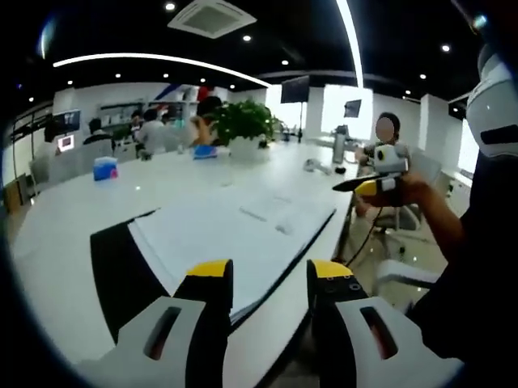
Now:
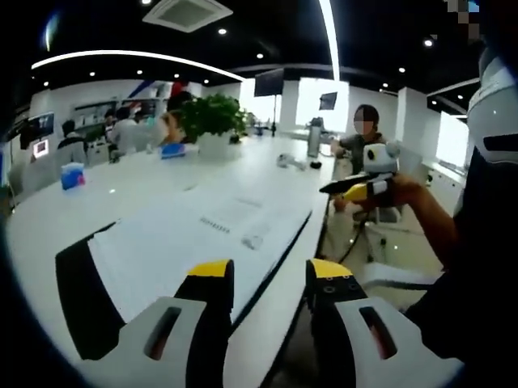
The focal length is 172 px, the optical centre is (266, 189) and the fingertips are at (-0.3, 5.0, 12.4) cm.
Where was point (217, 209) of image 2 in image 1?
[249, 206]
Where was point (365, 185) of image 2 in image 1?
[374, 182]
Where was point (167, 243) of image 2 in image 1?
[206, 230]
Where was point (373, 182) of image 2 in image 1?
[382, 179]
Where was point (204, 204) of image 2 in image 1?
[237, 200]
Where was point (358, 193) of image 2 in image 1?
[368, 189]
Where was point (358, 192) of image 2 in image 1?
[368, 188]
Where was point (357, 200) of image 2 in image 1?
[367, 195]
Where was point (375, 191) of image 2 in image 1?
[384, 188]
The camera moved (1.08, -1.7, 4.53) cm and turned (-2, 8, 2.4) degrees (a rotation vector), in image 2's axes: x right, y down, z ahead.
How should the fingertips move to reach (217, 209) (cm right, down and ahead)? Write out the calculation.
In image 1: (249, 206)
Lens distortion: small
Corrected for the turn = (249, 206) rotated by (2, -8, -2.4) degrees = (225, 201)
Shift in x = 225 - 217 = 8 px, too small to triangulate
Estimated depth ~ 33.4 cm
Right of the camera ~ -9.9 cm
Down from the camera ~ 4.2 cm
From the fingertips = (right, down, depth) - fingertips = (-9.9, 4.2, 33.4) - (-0.3, 5.0, 12.4) = (-9.6, -0.8, 21.0) cm
Between the fingers? no
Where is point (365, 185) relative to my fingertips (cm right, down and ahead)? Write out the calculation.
In image 1: (374, 182)
Lens distortion: too large to triangulate
Estimated depth ~ 27.5 cm
Right of the camera ~ 17.9 cm
Down from the camera ~ -0.6 cm
From the fingertips = (right, down, depth) - fingertips = (17.9, -0.6, 27.5) - (-0.3, 5.0, 12.4) = (18.2, -5.6, 15.1) cm
Between the fingers? no
